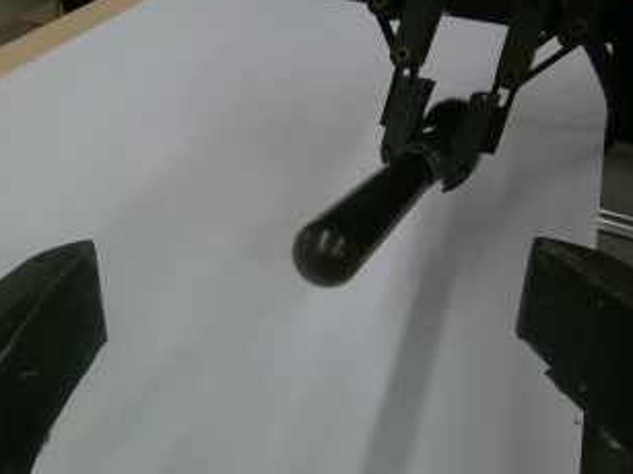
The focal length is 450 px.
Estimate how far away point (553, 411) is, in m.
0.201
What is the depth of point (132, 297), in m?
0.248
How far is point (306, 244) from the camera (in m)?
0.106
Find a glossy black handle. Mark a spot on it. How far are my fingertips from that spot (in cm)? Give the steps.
Where the fingertips would meet: pixel (305, 255), depth ≈ 11.4 cm
Glossy black handle: pixel (341, 240), depth ≈ 10.4 cm
Forward = object depth - fingertip depth = 10.4 - 11.4 = -1.0 cm
Right of the fingertips ≈ 0.8 cm
Down from the fingertips ≈ -0.4 cm
Total distance = √(forward² + right² + down²) = √((-1.0)² + 0.8² + (-0.4)²) = 1.3 cm
